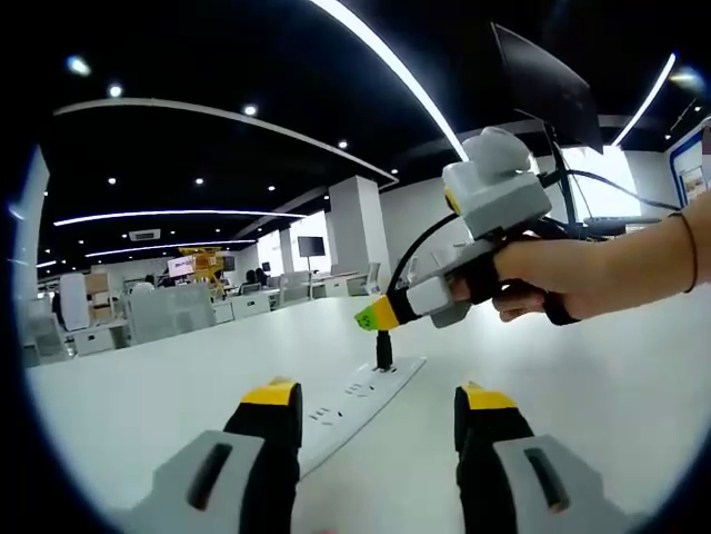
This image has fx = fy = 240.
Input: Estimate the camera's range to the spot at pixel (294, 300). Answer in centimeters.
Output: 235.9 centimeters
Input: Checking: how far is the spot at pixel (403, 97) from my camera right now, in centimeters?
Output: 229.6 centimeters
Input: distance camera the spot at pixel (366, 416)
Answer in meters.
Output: 0.144 meters
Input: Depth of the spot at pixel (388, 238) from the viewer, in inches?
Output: 214.7 inches
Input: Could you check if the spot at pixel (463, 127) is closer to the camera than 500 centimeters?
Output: yes
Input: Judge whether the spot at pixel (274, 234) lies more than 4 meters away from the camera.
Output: yes
